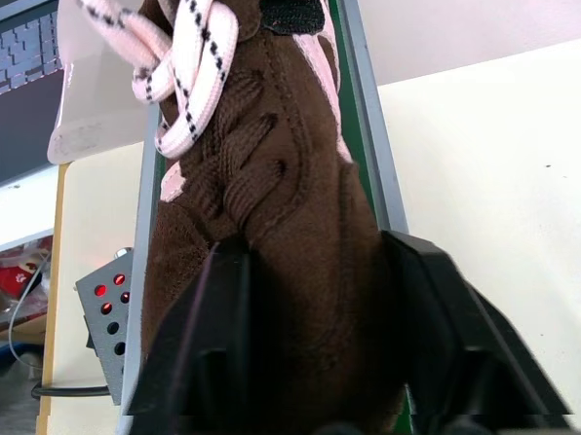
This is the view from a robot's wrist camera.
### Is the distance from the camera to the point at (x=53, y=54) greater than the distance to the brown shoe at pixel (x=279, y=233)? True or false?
true

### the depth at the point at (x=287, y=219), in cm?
8.2 cm

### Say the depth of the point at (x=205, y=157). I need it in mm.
92 mm

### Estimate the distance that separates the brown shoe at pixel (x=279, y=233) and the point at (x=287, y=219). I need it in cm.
0.3 cm

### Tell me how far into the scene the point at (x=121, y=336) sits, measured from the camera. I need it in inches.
6.4 in

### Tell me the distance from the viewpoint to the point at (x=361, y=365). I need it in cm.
8.0 cm

